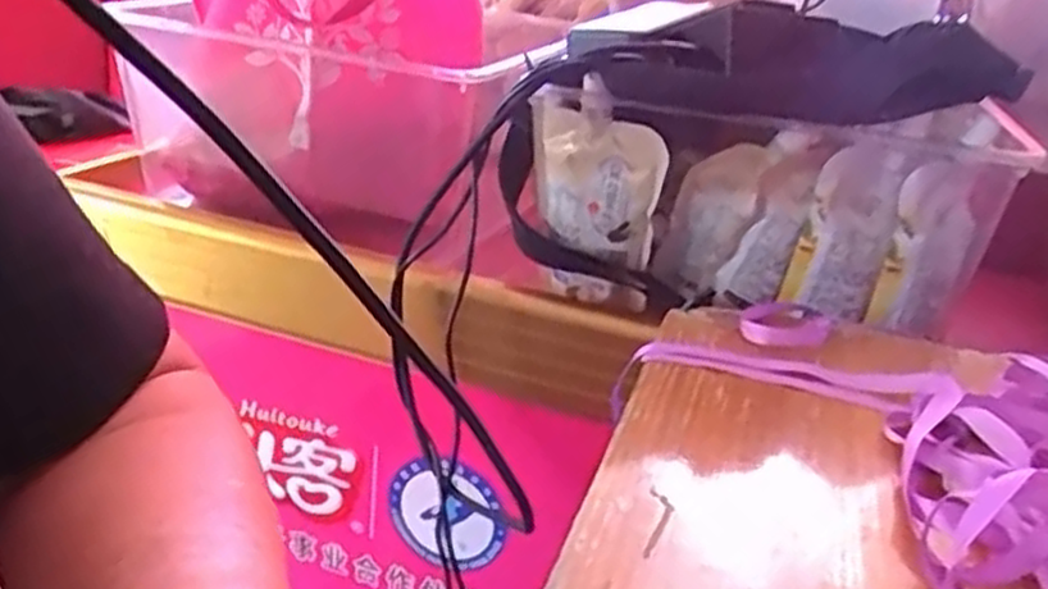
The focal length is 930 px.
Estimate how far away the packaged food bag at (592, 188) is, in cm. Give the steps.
Opposite edges: (594, 73), (602, 303)
True span ≈ 14.6 cm
Span in the image = √((602 − 594)² + (303 − 73)²) = 230 px
Depth = focal length × true span / span in the image = 930 × 14.6 / 230 = 59.0 cm
